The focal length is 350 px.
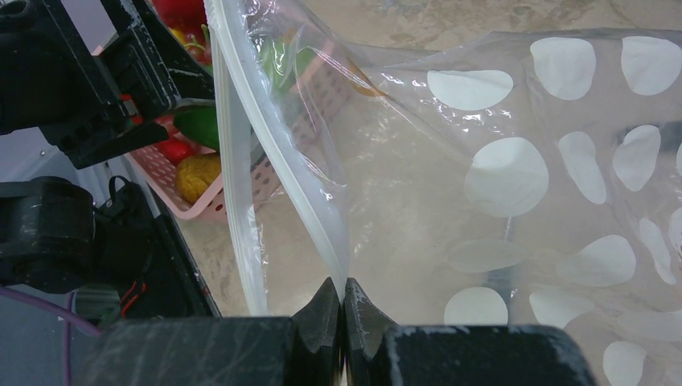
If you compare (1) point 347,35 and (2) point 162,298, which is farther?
(1) point 347,35

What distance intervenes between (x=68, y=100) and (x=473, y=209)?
0.298m

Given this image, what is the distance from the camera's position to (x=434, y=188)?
308 millimetres

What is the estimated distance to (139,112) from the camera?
0.224m

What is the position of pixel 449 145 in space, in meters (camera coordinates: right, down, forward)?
(0.091, -0.046, 0.310)

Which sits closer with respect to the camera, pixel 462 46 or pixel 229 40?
pixel 229 40

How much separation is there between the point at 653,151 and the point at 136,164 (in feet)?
1.487

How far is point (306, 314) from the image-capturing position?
0.308 ft

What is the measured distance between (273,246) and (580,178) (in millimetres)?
279

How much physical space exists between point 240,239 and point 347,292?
7.4cm

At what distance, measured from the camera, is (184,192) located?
1.054 ft

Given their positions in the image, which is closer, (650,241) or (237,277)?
(650,241)

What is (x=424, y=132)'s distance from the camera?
313mm

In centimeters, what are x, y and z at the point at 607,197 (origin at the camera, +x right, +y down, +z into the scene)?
(20.1, 0.0, 26.7)

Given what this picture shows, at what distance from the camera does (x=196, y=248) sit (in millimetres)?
387

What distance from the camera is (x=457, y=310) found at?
0.896ft

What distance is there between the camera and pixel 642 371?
0.231 metres

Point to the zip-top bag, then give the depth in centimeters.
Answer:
(499, 177), 28.9 centimeters
